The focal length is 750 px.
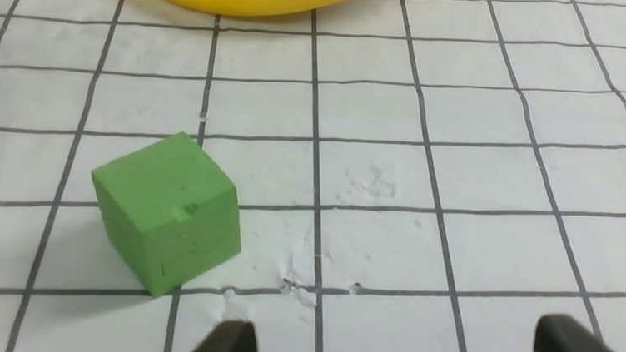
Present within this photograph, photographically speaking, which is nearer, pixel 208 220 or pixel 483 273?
pixel 208 220

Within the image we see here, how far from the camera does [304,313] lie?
0.834 ft

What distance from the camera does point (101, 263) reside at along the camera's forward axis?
26.7 centimetres

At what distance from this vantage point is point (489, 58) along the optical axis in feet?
1.204

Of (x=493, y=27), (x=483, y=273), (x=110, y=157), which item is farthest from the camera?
(x=493, y=27)

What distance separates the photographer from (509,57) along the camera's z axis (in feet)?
1.207

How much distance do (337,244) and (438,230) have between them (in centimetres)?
3.9

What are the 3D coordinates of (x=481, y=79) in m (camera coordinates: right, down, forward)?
(0.080, -0.046, 0.354)

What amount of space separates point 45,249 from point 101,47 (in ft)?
0.399

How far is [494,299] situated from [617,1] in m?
0.232

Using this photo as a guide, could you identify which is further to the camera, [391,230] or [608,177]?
[608,177]

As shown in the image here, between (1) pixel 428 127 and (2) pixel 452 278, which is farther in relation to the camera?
(1) pixel 428 127

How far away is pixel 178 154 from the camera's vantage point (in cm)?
25.5

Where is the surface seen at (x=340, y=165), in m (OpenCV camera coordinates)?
(0.011, -0.004, 0.307)

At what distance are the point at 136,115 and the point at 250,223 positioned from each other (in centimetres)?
7.9

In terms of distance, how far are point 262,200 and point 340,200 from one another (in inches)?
1.17

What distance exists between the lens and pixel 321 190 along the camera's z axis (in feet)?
0.972

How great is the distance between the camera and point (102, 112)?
32.4 centimetres

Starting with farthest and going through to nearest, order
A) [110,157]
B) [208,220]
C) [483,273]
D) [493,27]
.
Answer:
[493,27] > [110,157] > [483,273] > [208,220]

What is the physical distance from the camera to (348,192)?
0.972ft

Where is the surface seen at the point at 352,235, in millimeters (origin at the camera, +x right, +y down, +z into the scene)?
(15, 22, 280)

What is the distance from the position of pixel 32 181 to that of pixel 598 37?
27.9 centimetres

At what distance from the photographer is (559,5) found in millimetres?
406
